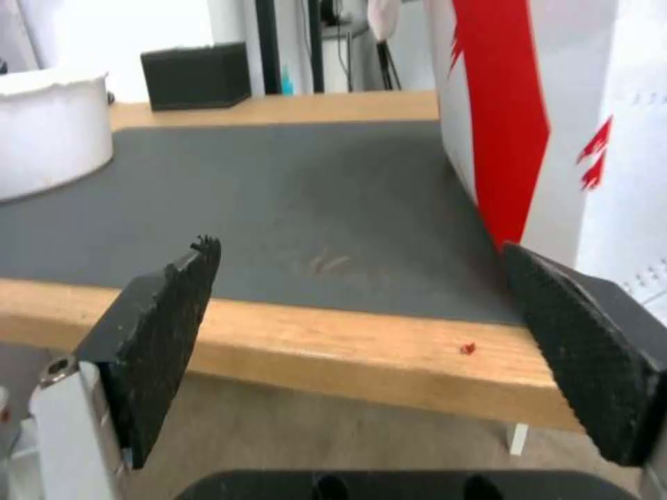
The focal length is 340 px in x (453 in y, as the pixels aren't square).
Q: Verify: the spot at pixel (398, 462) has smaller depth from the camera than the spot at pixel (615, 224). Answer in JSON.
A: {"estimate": false}
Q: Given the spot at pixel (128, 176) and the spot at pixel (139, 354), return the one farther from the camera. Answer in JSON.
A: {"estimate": "spot at pixel (128, 176)"}
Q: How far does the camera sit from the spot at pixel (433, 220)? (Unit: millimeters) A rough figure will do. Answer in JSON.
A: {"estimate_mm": 313}
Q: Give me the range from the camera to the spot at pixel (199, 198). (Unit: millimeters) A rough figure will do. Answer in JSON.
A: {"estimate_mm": 385}
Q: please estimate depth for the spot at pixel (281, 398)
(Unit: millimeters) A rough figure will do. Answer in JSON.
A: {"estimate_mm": 1225}
